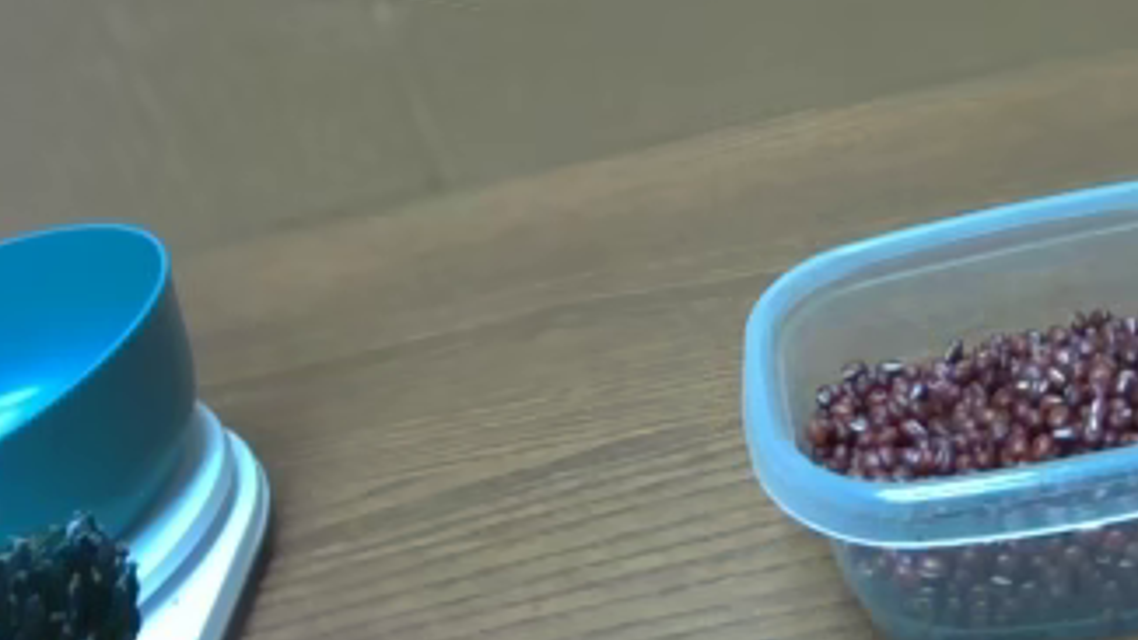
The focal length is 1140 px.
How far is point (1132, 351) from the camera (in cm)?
32.1
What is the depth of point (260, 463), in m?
0.45
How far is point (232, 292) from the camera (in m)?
0.60
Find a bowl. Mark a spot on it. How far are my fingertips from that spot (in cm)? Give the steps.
Where the fingertips would meet: at (692, 586), depth ≈ 9.5 cm
Bowl: at (1097, 543), depth ≈ 26.1 cm
Ahead = object depth - fingertip depth = 26.1 - 9.5 = 16.6 cm
Right of the fingertips ≈ 9.3 cm
Down from the fingertips ≈ 5.2 cm
Total distance = √(ahead² + right² + down²) = √(16.6² + 9.3² + 5.2²) = 19.7 cm
